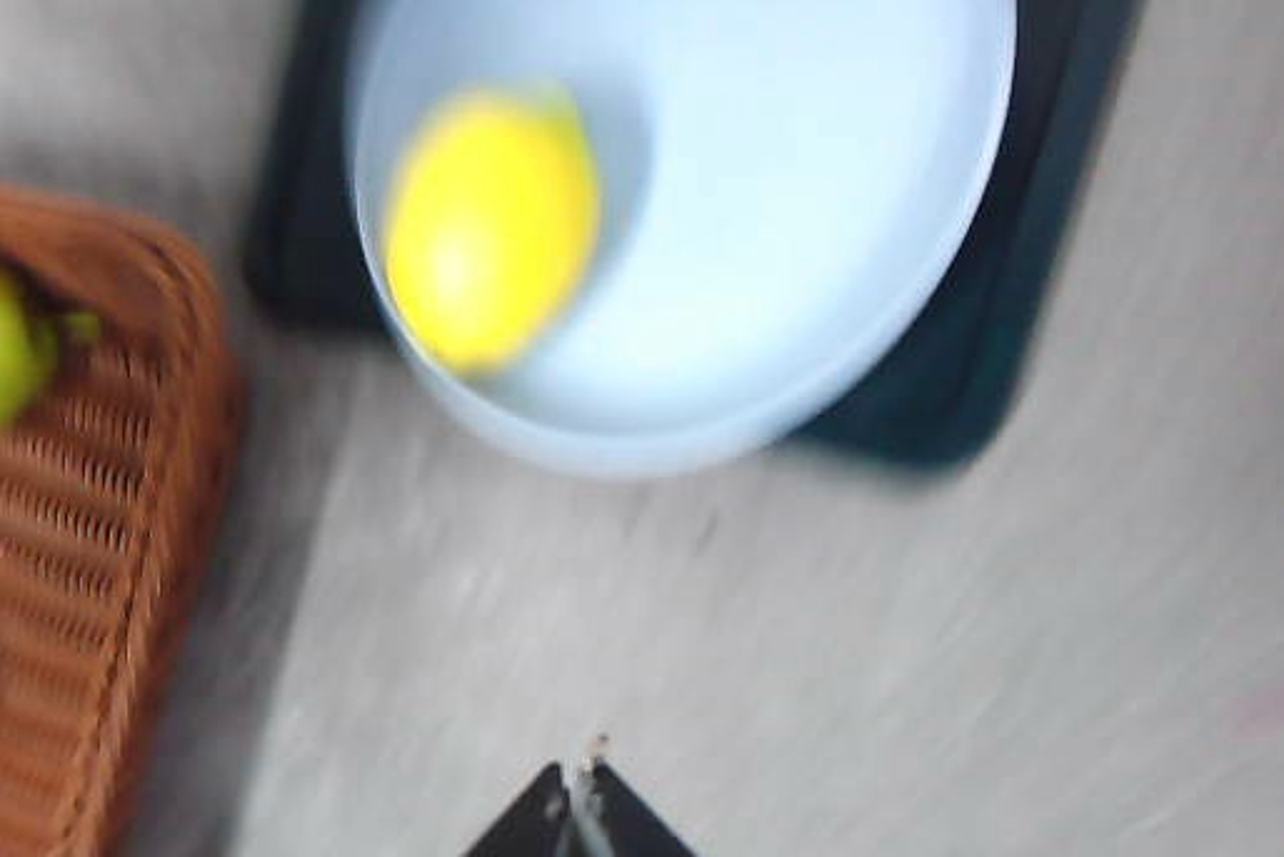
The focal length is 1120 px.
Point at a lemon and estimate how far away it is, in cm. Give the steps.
Position in the image: (488, 223)
Endpoints: (490, 88), (490, 371)
Size in the image = 371 − 88 = 283 px
Physical size ≈ 7.8 cm
Depth = focal length × physical size / size in the image = 1120 × 7.8 / 283 = 30.9 cm
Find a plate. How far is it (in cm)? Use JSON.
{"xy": [808, 203], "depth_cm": 32.5}
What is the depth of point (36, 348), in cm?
40.5
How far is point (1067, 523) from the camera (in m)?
0.314
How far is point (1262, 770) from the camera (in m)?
0.297
